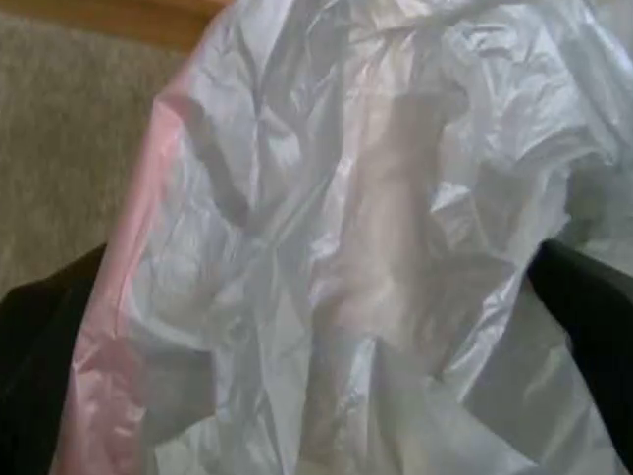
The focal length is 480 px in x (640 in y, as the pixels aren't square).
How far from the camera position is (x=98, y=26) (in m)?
0.377

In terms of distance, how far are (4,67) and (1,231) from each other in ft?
0.326

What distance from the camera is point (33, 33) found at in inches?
14.25

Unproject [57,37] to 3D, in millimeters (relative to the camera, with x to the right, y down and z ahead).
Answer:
(-207, -120, 368)

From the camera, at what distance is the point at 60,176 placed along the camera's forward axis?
34.4 centimetres

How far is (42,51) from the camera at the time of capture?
36.1cm

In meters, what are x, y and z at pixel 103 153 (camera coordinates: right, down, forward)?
(-0.165, -0.049, 0.361)

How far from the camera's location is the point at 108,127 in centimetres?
36.7

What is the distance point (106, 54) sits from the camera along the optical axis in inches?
14.98

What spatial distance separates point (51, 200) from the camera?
0.338 metres

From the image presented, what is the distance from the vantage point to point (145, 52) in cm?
39.4

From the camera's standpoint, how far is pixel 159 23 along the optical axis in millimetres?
381

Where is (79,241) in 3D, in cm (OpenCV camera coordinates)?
(-17.3, 0.2, 33.9)
